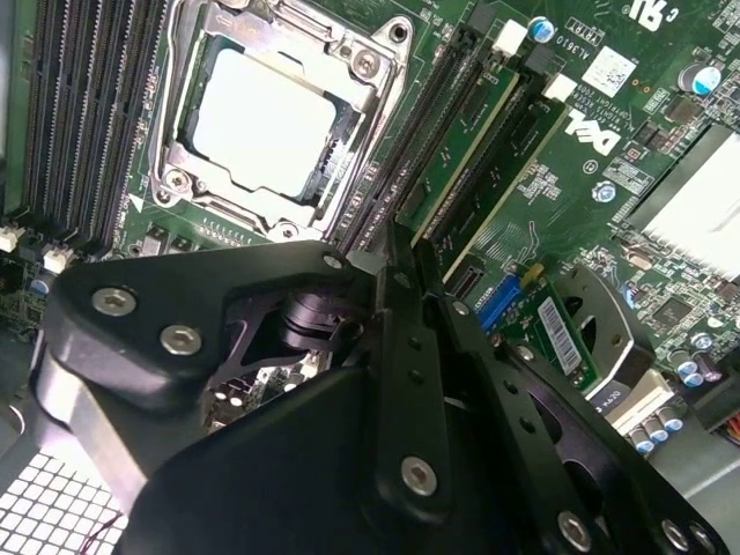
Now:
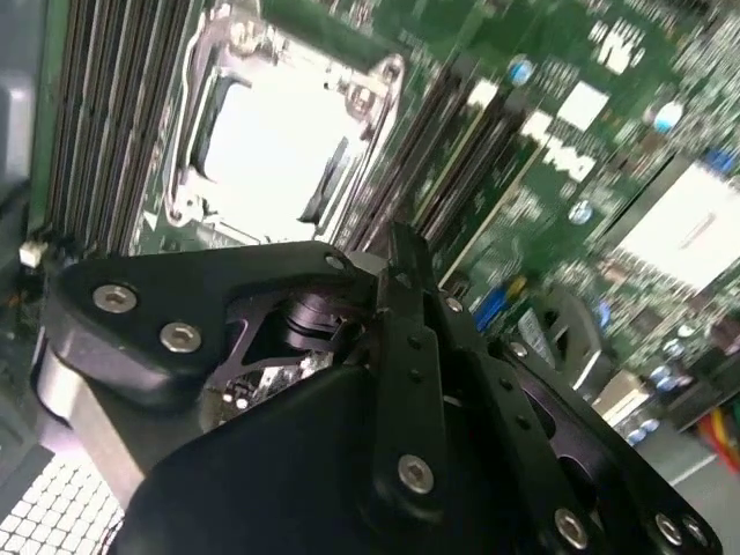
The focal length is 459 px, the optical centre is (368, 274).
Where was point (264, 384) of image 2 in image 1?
[260, 380]
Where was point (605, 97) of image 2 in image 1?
[634, 61]
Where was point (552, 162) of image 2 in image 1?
[573, 135]
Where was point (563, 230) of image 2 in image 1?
[585, 211]
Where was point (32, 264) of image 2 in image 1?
[7, 249]
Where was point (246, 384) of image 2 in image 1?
[241, 381]
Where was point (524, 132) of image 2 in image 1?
[544, 101]
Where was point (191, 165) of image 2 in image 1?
[179, 141]
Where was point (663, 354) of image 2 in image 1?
[689, 348]
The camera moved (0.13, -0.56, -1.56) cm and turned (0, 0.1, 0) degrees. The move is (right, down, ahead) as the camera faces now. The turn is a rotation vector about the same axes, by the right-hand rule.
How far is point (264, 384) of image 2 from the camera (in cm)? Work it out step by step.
Same point in image 1: (260, 380)
Lens distortion: small
With the camera's turn undone = (260, 380) rotated by (0, -0.1, 0) degrees = (259, 380)
Disparity in x = 259 − 264 = -5 px, too small to triangulate
Depth ≈ 24.7 cm
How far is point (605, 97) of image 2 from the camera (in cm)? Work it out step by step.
Same point in image 1: (634, 61)
Lens distortion: small
With the camera's turn undone = (634, 61) rotated by (0, -0.1, 0) degrees = (633, 61)
Disparity in y = 61 − 97 = -36 px
Pixels from centre = 61 − 274 = -213 px
Depth = (focal length × move down − pixels from centre × move ahead) ÷ disparity = (459 × (-0.56) − (-213) × (-1.56)) ÷ (-36) = (-257.04 − 332.28) ÷ (-36) = -589.32 ÷ (-36) = 16.4 cm
